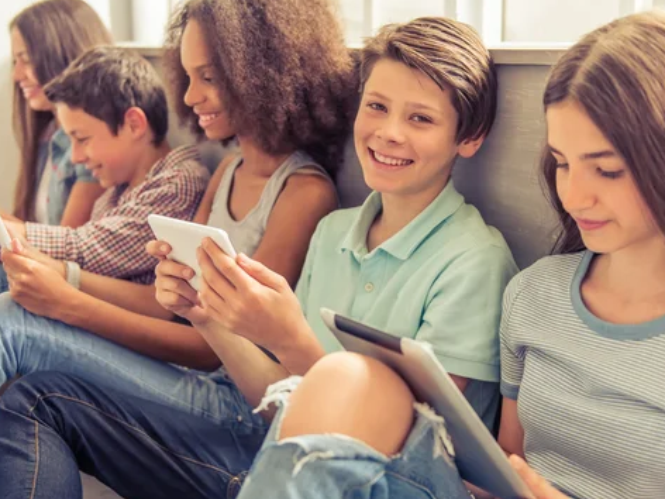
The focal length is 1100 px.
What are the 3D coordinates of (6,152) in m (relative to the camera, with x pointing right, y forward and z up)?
(-0.91, 3.09, 0.27)

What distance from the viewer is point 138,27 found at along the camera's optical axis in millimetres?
2974

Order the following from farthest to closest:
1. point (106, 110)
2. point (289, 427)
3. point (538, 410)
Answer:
point (106, 110) → point (538, 410) → point (289, 427)

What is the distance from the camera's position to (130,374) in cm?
165

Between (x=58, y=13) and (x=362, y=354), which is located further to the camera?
(x=58, y=13)

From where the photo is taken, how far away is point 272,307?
56.2 inches

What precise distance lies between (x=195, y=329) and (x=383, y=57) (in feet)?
1.76

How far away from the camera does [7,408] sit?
5.16 ft

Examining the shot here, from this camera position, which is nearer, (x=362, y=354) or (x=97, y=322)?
(x=362, y=354)

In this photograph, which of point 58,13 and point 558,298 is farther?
point 58,13

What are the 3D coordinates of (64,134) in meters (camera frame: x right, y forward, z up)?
(-0.63, 2.61, 0.27)

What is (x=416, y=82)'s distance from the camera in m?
1.51

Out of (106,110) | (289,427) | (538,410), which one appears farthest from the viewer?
(106,110)

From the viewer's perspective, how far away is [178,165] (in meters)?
2.16

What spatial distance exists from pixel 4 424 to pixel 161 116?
3.09 feet

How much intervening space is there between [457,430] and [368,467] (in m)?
0.11

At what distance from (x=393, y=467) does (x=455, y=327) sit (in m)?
0.37

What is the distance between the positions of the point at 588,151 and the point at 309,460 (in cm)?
45

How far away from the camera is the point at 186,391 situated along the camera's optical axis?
1.66m

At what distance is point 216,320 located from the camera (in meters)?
1.56

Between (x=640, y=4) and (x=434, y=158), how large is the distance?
1.19 feet

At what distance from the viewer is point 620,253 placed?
1246mm

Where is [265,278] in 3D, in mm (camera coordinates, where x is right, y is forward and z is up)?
(-87, 1442, -38)
